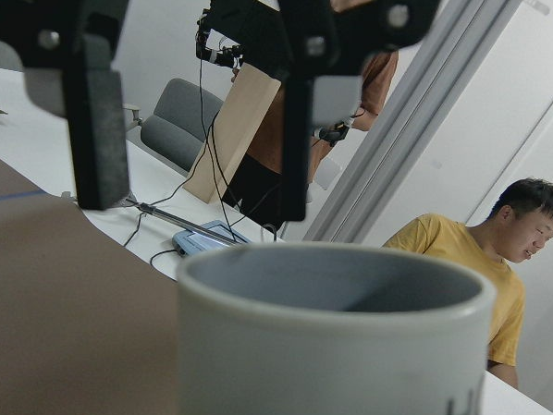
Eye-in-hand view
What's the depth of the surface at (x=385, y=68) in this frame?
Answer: 156.3cm
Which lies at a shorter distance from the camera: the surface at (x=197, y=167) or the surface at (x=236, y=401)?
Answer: the surface at (x=236, y=401)
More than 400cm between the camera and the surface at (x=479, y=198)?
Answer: no
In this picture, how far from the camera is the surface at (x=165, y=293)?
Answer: 56.4cm
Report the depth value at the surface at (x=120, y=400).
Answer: 38.7cm
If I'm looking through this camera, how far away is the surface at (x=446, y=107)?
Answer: 44.3cm
